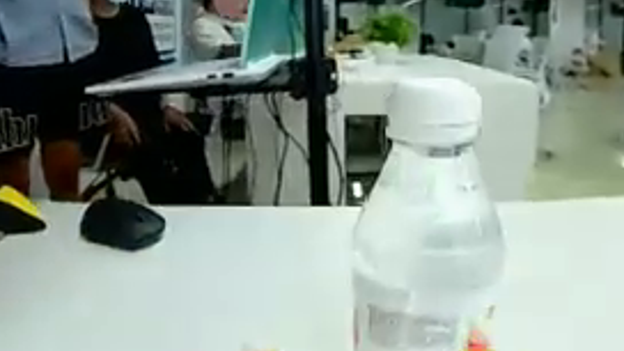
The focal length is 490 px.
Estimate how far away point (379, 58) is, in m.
2.891
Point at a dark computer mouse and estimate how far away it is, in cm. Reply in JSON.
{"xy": [115, 223], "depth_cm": 43.4}
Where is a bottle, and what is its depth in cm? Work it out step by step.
Position in the image: (427, 237)
Endpoints: (354, 266), (501, 266)
Apparent size = 501 - 354 = 147 px
Real size ≈ 5.2 cm
Depth = focal length × real size / apparent size = 490 × 5.2 / 147 = 17.3 cm
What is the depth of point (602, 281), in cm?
37.0
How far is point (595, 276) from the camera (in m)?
0.382
